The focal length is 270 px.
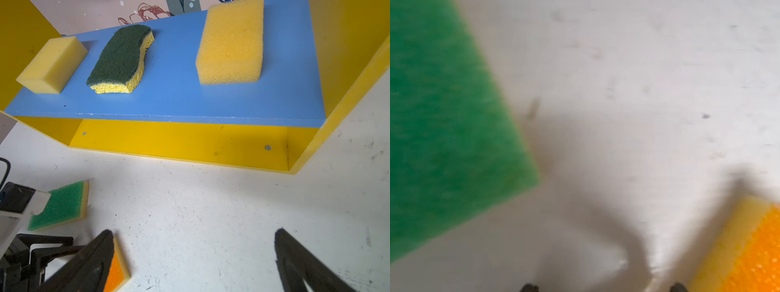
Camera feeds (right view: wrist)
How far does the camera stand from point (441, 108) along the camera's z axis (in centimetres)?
7.4

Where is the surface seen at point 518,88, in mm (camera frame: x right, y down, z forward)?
(-22, -19, 94)

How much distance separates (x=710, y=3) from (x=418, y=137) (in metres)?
0.109

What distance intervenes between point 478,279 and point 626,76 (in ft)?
0.276

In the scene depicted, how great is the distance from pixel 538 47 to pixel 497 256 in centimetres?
6.9

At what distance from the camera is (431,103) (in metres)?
0.074

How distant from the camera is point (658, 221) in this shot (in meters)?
0.105

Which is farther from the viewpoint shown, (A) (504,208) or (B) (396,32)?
(A) (504,208)

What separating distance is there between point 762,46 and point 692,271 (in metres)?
0.090

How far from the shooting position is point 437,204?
7.6cm

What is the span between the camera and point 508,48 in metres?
0.093

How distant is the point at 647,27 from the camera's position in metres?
0.099

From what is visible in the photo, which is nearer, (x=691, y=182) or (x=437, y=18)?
(x=437, y=18)

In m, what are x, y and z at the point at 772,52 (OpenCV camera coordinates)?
(0.078, -0.036, 0.107)

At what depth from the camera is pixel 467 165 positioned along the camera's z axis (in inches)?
3.01

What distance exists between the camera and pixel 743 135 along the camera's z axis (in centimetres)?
10.6

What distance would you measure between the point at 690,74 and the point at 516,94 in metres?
0.065

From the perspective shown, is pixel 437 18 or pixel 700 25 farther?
pixel 700 25

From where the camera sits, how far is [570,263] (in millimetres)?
101

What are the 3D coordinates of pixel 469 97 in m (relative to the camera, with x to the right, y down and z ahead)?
(-0.031, -0.013, 0.075)

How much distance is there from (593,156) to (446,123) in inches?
1.88
